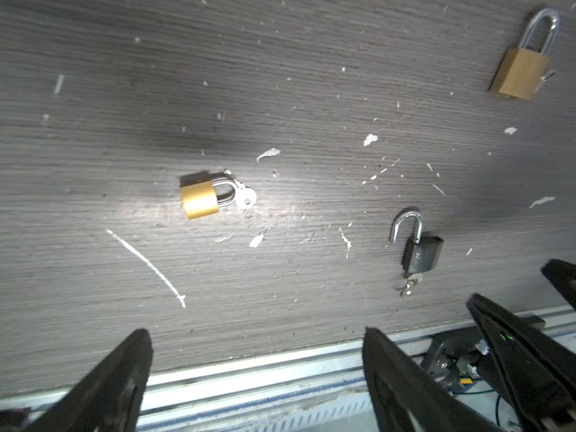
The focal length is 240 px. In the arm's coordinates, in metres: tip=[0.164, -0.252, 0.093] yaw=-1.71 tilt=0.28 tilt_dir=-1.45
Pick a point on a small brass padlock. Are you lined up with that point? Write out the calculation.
Small brass padlock: at (199, 200)
Where the gripper would land: (218, 236)
Offset right in the picture ≈ -0.011 m
Offset up in the picture ≈ 0.031 m
Picture right, in the arm's axes = (cos(yaw), sin(yaw)) = (cos(-1.71), sin(-1.71)) = (-0.139, -0.990)
Picture up, in the arm's axes = (-sin(yaw), cos(yaw)) = (0.990, -0.139)
Move = offset right · picture right + offset up · picture up = -0.011 · (-0.139, -0.990) + 0.031 · (0.990, -0.139) = (0.032, 0.007) m
New position = tip + move = (0.164, -0.252) + (0.032, 0.007) = (0.196, -0.245) m
Length of the move = √(0.032² + 0.007²) = 0.033 m
Lined up (within 0.02 m)? 0.033 ≥ 0.02, so no
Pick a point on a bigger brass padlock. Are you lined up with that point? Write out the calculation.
Bigger brass padlock: at (522, 73)
Where the gripper would land: (218, 236)
Offset right in the picture ≈ 0.220 m
Offset up in the picture ≈ 0.100 m
Picture right, in the arm's axes = (cos(yaw), sin(yaw)) = (cos(-1.71), sin(-1.71)) = (-0.139, -0.990)
Picture up, in the arm's axes = (-sin(yaw), cos(yaw)) = (0.990, -0.139)
Move = offset right · picture right + offset up · picture up = 0.220 · (-0.139, -0.990) + 0.100 · (0.990, -0.139) = (0.068, -0.232) m
New position = tip + move = (0.164, -0.252) + (0.068, -0.232) = (0.232, -0.484) m
Length of the move = √(0.068² + (-0.232)²) = 0.242 m
Lined up (within 0.02 m)? 0.242 ≥ 0.02, so no
